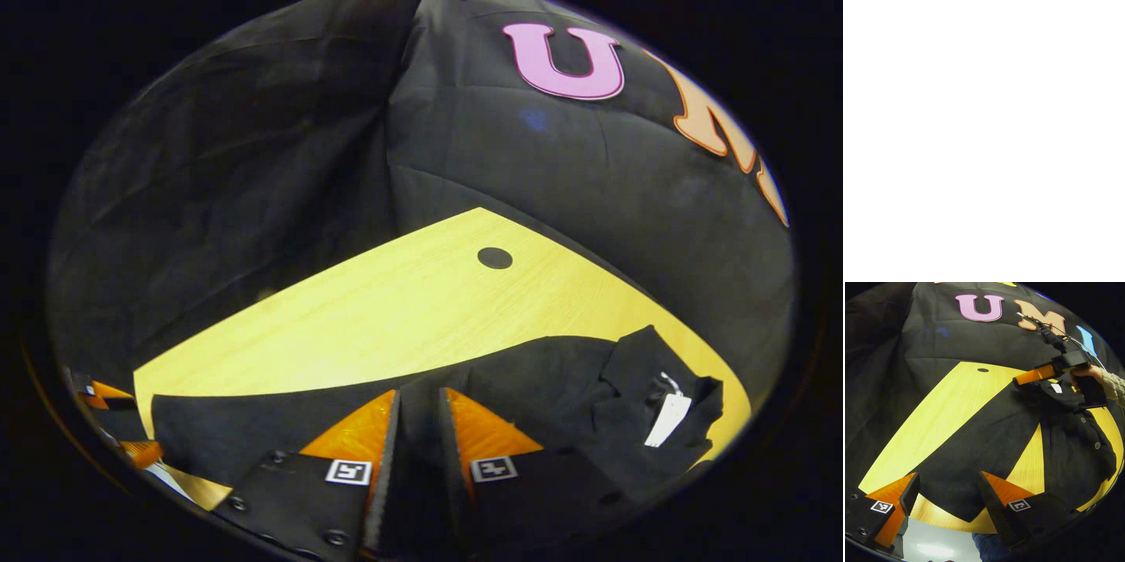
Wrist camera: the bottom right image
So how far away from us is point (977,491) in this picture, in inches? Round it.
6
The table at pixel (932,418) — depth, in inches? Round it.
9
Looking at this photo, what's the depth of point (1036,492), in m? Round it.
0.16
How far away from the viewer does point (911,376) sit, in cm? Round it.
71
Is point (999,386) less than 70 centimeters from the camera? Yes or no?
Yes.
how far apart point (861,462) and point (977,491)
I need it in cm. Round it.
48
